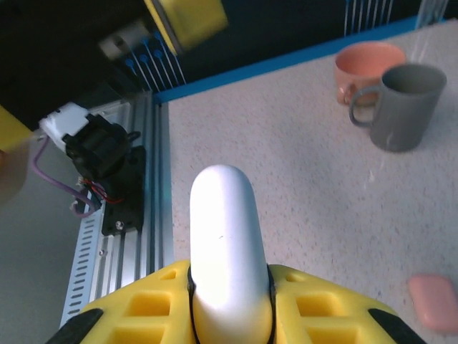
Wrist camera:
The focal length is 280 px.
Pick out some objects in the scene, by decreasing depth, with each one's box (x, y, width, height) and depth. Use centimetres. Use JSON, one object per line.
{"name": "pink mug", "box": [334, 41, 72, 64], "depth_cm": 54.4}
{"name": "gray mug", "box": [349, 64, 98, 88], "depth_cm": 42.3}
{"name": "pink soap bar", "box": [408, 274, 50, 60], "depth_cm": 29.8}

